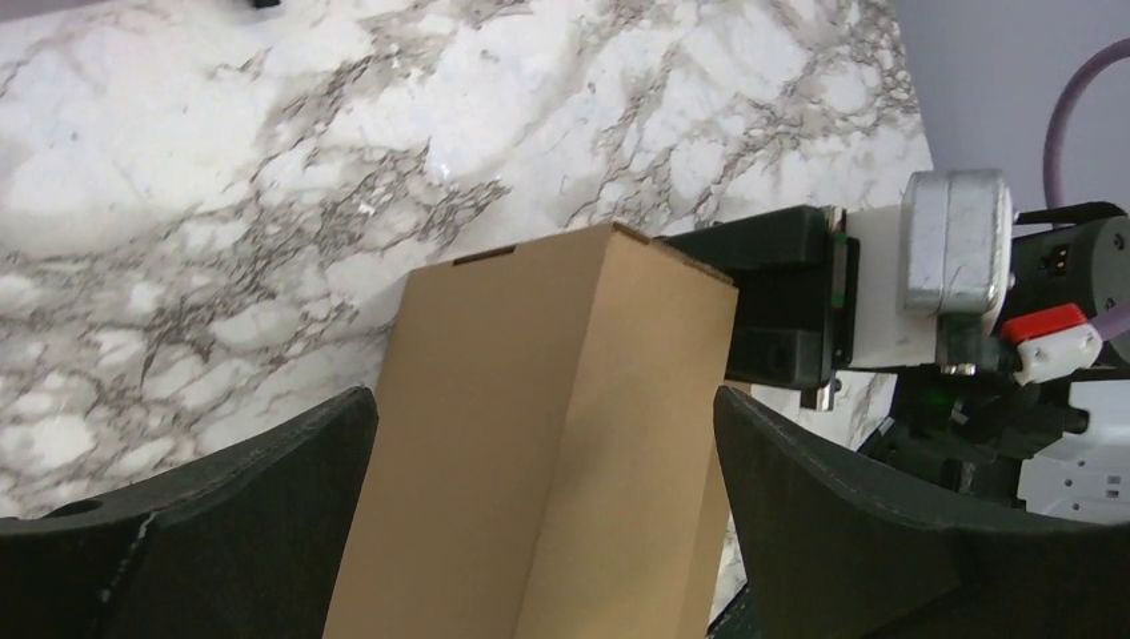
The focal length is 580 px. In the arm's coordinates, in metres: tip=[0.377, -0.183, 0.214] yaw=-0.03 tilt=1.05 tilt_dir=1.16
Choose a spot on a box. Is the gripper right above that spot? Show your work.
Box: pixel (539, 531)
Going straight down, the gripper lands at: (356, 381)
Offset right in the picture ~ 0.007 m
Offset up in the picture ~ -0.038 m
Picture right, in the arm's axes = (cos(yaw), sin(yaw)) = (cos(-0.03), sin(-0.03)) = (1.000, -0.030)
Picture up, in the arm's axes = (-sin(yaw), cos(yaw)) = (0.030, 1.000)
Move = offset right * picture right + offset up * picture up = 0.007 * (1.000, -0.030) + (-0.038) * (0.030, 1.000) = (0.006, -0.038) m
New position = tip + move = (0.377, -0.183) + (0.006, -0.038) = (0.383, -0.221) m
Length of the move = sqrt(0.006**2 + (-0.038)**2) = 0.038 m
Lined up (within 0.02 m)? 0.038 >= 0.02, so no
